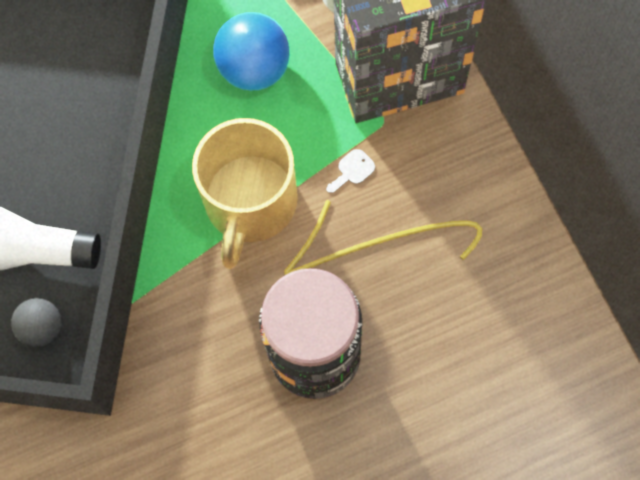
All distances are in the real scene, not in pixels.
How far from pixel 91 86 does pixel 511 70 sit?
2.103ft

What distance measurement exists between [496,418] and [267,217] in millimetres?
248

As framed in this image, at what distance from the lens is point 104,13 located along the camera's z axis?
100.9cm

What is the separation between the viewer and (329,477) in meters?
0.876

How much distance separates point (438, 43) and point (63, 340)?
394 millimetres

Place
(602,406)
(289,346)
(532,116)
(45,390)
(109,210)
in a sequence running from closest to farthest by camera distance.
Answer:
1. (289,346)
2. (45,390)
3. (602,406)
4. (109,210)
5. (532,116)

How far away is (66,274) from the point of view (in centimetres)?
93.1

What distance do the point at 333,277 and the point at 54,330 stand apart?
25.3 cm

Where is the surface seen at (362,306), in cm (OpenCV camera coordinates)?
(3.6, 5.6, 92.0)

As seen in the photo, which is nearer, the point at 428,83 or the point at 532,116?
the point at 428,83

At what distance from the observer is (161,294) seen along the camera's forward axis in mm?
927

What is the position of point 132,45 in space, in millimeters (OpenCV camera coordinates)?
(-172, -178, 998)

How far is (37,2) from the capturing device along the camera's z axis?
1.014m

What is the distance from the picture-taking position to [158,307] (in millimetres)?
924

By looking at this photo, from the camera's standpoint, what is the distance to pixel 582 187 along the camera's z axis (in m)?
1.357

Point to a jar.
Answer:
(312, 333)

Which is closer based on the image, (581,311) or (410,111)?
(581,311)

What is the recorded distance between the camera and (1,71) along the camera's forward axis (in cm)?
99.3

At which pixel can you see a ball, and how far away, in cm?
[36,322], 87.9 cm
